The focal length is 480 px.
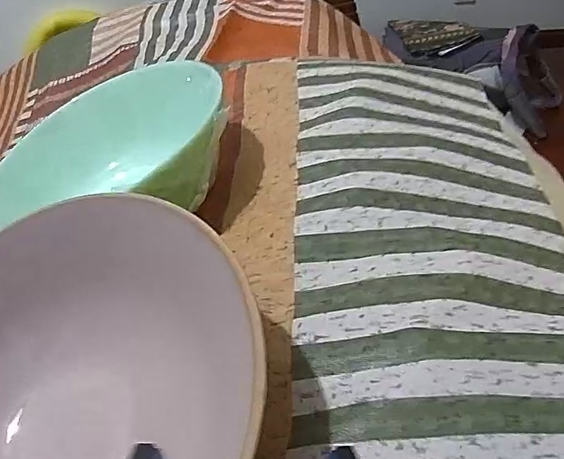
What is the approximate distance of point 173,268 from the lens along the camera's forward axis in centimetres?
15.3

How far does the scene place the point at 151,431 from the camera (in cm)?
14.5

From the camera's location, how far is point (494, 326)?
0.516ft

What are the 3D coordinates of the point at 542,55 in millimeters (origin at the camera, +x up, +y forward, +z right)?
(736, 1620, 1008)

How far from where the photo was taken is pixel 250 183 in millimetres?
238

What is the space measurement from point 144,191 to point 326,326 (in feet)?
0.294

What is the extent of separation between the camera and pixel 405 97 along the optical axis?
285 millimetres

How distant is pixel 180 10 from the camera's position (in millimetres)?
632

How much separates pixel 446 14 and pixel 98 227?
1696 millimetres

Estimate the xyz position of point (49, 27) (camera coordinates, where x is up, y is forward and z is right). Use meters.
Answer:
(0.667, 1.288, -0.681)

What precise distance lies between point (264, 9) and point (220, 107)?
46.8 centimetres

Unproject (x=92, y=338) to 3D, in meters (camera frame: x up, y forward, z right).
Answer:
(-0.040, 0.172, -0.073)

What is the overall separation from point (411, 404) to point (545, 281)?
8.7cm

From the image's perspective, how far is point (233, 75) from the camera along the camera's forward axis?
0.327 metres

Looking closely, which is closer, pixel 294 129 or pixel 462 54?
pixel 294 129

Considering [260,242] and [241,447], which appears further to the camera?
[260,242]

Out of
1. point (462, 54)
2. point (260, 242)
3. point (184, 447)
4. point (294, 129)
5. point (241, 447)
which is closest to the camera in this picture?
point (241, 447)

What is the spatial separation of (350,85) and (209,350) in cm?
20.9

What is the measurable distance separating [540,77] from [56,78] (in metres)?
1.283

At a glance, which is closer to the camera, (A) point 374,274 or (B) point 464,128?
(A) point 374,274

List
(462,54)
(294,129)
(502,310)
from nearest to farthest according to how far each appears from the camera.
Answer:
1. (502,310)
2. (294,129)
3. (462,54)

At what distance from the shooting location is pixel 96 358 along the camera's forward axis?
0.170 metres

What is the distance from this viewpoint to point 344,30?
0.610 m
